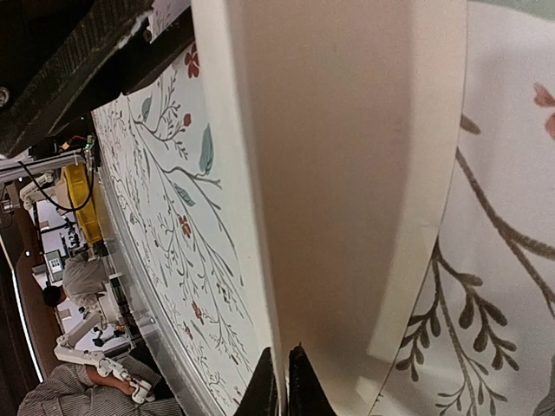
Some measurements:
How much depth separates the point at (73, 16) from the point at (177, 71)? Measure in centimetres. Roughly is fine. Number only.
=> 7
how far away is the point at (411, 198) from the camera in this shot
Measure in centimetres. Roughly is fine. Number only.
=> 6
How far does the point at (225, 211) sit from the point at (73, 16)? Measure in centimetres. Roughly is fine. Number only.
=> 10
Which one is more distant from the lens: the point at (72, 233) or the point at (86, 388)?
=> point at (72, 233)
